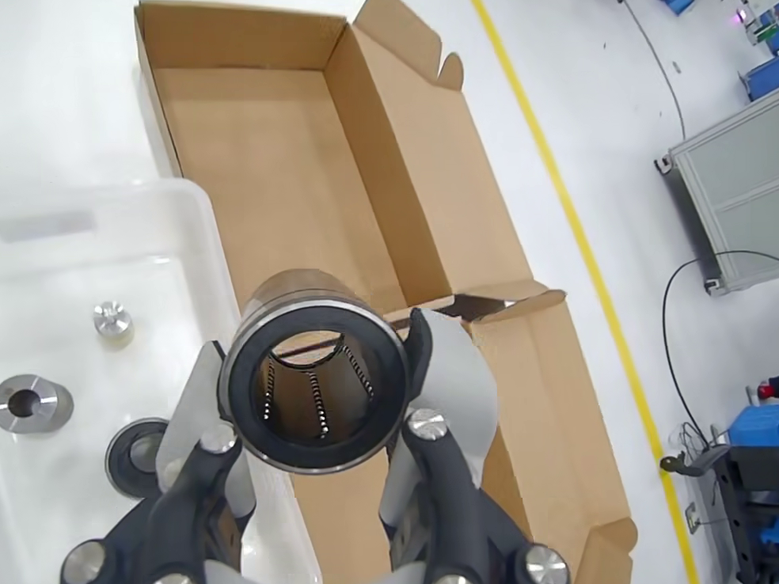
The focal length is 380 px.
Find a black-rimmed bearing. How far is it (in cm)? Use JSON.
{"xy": [137, 453], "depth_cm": 24.5}
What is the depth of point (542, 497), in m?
0.395
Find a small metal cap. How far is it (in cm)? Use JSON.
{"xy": [110, 322], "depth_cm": 26.7}
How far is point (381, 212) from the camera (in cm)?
42.2
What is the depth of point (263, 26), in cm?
36.8
